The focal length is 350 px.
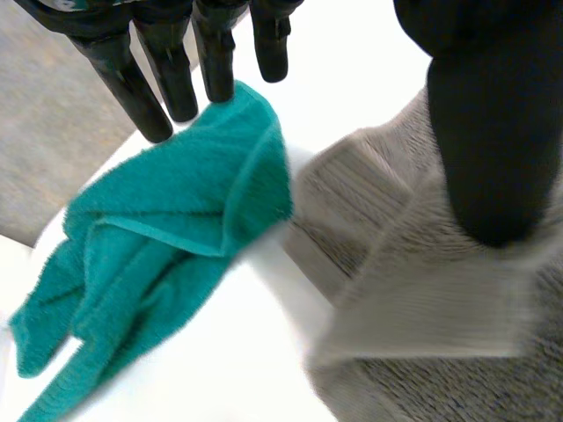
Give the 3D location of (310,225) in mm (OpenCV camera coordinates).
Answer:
(18, 7, 222)

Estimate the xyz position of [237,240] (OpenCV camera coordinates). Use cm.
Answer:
(-2.9, 1.7, 22.6)

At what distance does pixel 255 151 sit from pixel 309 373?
147 millimetres

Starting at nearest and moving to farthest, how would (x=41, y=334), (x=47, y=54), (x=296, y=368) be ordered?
(x=296, y=368)
(x=41, y=334)
(x=47, y=54)

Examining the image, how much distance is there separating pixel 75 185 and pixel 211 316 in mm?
433

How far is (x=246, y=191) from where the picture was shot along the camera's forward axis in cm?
22.6

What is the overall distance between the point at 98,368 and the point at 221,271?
0.111 meters

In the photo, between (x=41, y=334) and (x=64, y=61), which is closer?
(x=41, y=334)

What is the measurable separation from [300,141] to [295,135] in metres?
0.011

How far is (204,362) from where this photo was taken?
8.59 inches

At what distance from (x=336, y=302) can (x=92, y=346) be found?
0.174m

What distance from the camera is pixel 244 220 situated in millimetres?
225

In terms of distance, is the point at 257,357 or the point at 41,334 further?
the point at 41,334

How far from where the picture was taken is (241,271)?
23.6 cm

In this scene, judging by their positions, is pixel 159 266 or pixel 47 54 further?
pixel 47 54

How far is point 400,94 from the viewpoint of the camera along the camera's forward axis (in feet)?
0.822

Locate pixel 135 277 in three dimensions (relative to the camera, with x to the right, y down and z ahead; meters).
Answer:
(-0.100, 0.043, 0.235)

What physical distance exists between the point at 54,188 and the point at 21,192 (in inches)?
1.68

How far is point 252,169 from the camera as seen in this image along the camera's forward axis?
0.760 feet

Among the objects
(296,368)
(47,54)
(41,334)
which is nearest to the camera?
(296,368)

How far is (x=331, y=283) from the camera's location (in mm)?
203

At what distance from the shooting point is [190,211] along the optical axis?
0.761ft

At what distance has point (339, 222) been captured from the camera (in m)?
0.211
